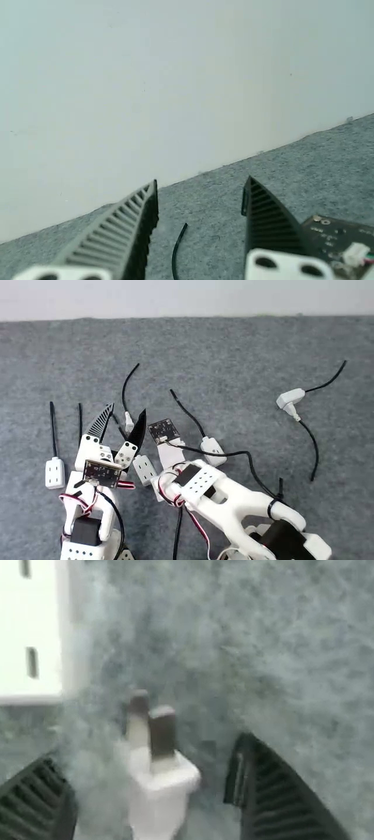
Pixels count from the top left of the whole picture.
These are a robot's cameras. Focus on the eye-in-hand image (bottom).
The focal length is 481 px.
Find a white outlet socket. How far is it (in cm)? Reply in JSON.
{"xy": [9, 577], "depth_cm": 10.4}
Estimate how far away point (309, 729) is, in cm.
11.8
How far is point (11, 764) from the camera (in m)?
0.130
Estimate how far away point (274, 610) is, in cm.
11.6
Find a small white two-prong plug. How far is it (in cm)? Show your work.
Pixel: (155, 792)
Opposite edges: (127, 794), (196, 787)
Apparent size = sqrt((196 - 127)^2 + (794 - 787)^2) = 69 px
True size ≈ 1.7 cm
Distance from the camera = focal length * true size / apparent size = 481 * 1.7 / 69 = 11.9 cm
